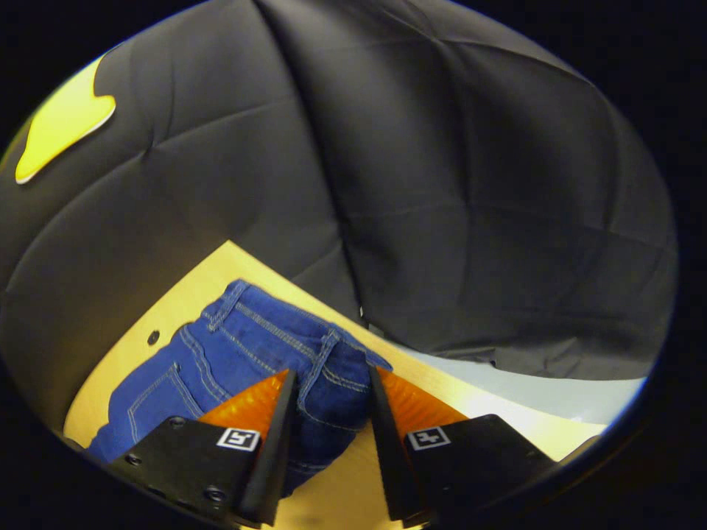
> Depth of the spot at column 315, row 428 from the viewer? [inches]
About 3.8 in
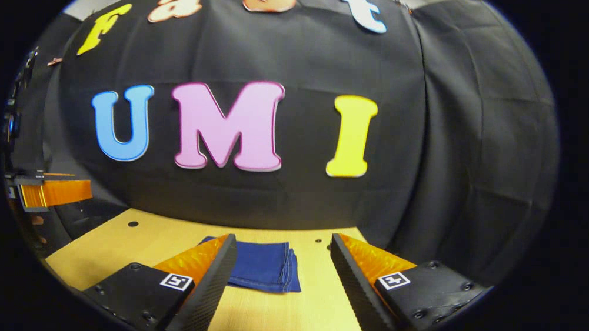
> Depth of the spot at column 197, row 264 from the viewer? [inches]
About 3.4 in
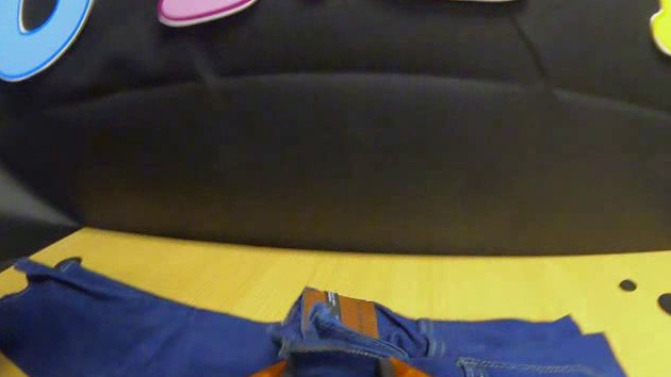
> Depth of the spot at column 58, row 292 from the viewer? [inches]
About 12.4 in
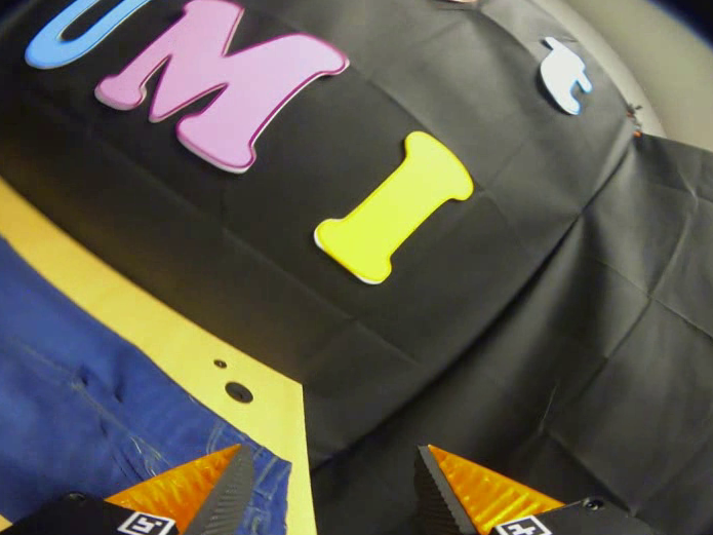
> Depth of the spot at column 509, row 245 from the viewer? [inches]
About 24.5 in
